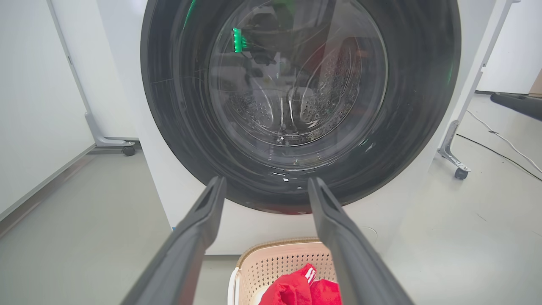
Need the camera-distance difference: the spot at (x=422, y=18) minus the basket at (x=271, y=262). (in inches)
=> -8.1
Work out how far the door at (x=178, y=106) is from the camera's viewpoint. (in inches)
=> 13.0
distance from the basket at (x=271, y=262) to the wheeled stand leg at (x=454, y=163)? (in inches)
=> 39.1
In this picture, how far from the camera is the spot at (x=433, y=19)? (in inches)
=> 9.9
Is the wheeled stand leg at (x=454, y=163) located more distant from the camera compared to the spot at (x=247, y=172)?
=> Yep
